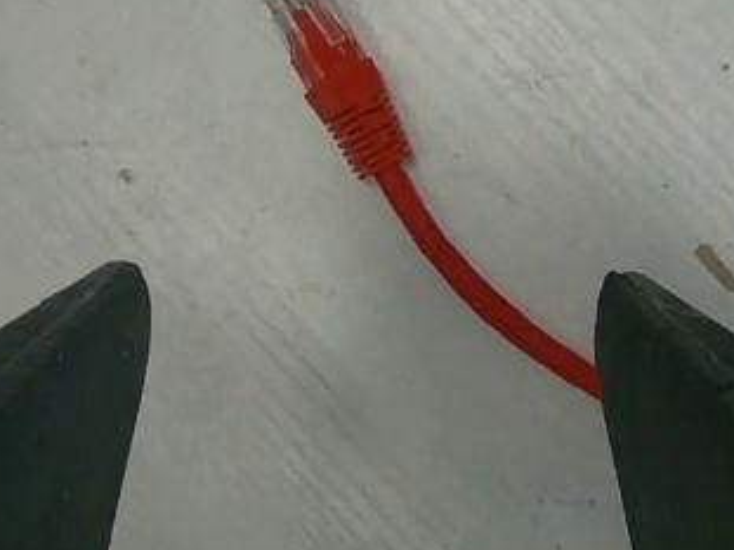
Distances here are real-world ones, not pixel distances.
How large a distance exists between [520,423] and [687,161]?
61mm

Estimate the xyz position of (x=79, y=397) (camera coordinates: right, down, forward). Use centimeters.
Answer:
(-3.2, 1.3, 11.5)

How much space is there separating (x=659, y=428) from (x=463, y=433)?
0.317 feet

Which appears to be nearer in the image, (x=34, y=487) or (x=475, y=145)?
(x=34, y=487)

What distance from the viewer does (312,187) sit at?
213 millimetres

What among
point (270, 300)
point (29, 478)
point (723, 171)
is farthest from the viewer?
point (270, 300)

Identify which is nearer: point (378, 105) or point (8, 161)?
point (378, 105)

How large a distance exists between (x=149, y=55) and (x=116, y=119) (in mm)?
16

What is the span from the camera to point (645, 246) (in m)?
0.200

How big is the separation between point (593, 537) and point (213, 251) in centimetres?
9.6

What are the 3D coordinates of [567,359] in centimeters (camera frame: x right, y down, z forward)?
(3.9, 1.6, 20.1)

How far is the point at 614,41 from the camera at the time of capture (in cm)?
19.8

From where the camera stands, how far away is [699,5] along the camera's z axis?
0.638 feet

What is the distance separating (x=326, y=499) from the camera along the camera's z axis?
0.708 feet

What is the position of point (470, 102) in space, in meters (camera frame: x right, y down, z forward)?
(0.021, -0.035, 0.205)

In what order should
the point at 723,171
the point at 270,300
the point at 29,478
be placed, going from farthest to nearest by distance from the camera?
the point at 270,300
the point at 723,171
the point at 29,478

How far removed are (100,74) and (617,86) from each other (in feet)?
0.361

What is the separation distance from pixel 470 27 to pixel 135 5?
0.240 feet

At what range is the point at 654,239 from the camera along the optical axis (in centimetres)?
19.9

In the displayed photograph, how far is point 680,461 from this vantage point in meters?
0.107

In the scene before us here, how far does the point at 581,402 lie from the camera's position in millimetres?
204

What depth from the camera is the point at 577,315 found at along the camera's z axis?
203 mm

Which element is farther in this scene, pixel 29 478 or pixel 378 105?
pixel 378 105
